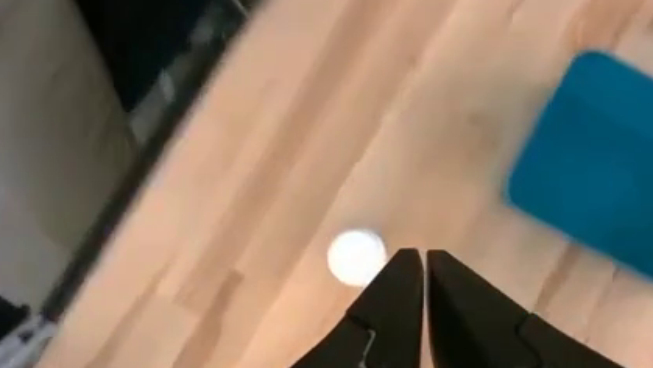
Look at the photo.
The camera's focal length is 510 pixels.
Query: Tell me how far into the scene the spot at pixel (621, 348) sits, measured from the camera. Answer in millimeters.
Result: 374 mm.
Query: camera to the spot at pixel (490, 28) distance pls
Answer in millimeters.
Result: 416 mm.
Query: The spot at pixel (337, 267) or the spot at pixel (44, 346), farther from camera?
Result: The spot at pixel (44, 346).
Query: Tell me the distance from the viewpoint to the spot at pixel (511, 139). Answer in millimeters.
Result: 400 mm.
Query: Is the spot at pixel (190, 80) nearer than 880 mm to the camera or not?
Result: Yes.
Query: Quick check: how far is the spot at pixel (251, 239) from the spot at pixel (44, 346)? Answer in millimeters.
Result: 198 mm.
